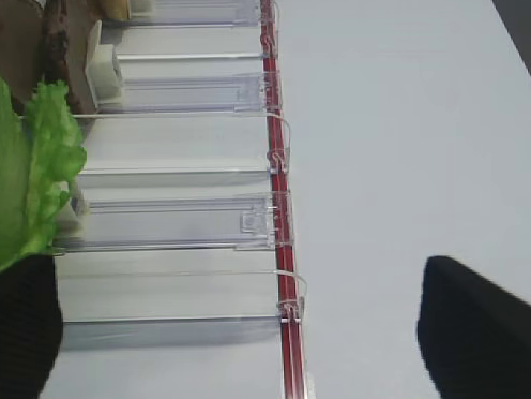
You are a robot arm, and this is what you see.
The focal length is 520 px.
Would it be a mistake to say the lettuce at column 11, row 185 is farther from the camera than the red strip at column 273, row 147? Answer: Yes
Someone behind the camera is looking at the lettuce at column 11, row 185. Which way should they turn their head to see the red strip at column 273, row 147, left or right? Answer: Right
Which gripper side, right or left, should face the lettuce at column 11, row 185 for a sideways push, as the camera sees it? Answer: Left
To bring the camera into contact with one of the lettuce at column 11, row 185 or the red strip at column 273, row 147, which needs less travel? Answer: The lettuce
